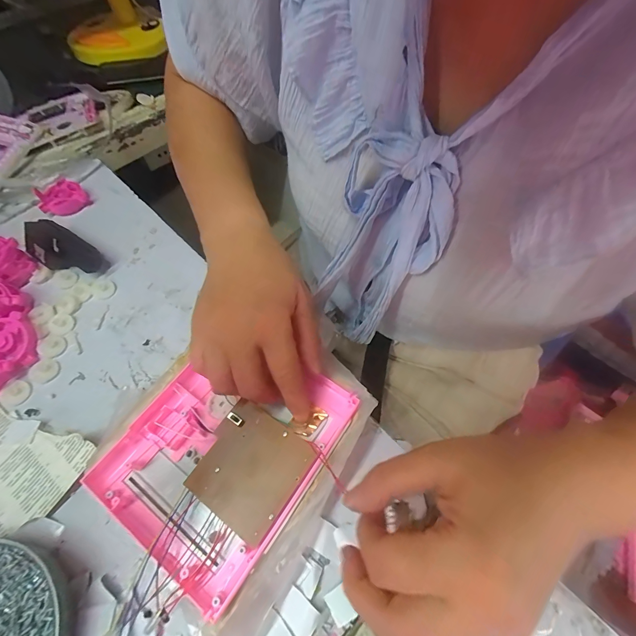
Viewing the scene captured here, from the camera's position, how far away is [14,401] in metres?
0.307

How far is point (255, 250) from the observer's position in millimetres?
249

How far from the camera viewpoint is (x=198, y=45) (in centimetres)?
27.8

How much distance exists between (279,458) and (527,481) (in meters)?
0.156

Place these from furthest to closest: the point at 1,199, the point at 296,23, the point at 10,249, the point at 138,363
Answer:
the point at 1,199
the point at 10,249
the point at 138,363
the point at 296,23

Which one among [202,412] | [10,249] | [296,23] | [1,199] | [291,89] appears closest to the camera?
[296,23]

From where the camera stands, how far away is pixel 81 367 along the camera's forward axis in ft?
1.066

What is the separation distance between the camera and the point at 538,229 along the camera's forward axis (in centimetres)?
17.5

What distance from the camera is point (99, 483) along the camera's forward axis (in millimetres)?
238

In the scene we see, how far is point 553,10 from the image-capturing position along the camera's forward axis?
14.6 centimetres

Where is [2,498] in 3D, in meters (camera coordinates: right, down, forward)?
(-0.252, 0.145, 0.268)

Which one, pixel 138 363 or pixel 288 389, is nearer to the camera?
pixel 288 389

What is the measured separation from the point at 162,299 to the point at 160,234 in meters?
0.098

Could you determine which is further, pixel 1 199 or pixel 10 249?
pixel 1 199

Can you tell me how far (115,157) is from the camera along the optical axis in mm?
503

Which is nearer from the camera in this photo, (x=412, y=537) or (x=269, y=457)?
(x=412, y=537)

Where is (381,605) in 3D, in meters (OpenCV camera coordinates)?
(0.030, 0.136, 0.158)

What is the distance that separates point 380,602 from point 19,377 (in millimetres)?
358

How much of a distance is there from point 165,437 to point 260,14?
31.0 centimetres

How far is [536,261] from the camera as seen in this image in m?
0.184

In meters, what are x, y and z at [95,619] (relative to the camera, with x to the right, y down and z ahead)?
(-0.150, 0.203, 0.226)

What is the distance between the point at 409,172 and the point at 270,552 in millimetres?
254

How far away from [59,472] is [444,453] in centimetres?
29.6
